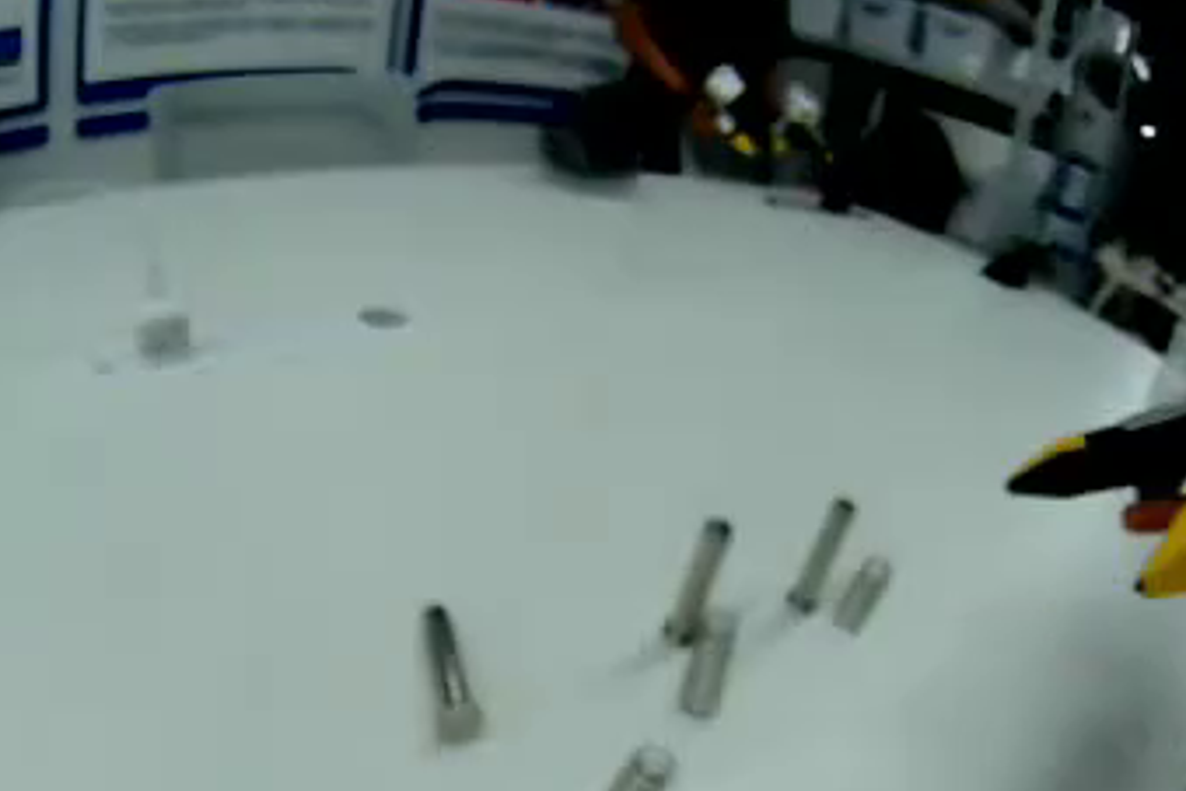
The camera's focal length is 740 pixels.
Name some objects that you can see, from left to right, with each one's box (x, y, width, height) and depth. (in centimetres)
grey plastic chair: [150, 74, 270, 108]; 89.0 cm
metal bolt: [423, 606, 60, 140]; 25.2 cm
metal bolt: [665, 518, 66, 130]; 29.5 cm
metal bolt: [787, 497, 67, 115]; 32.2 cm
white storage bin: [920, 7, 102, 91]; 178.3 cm

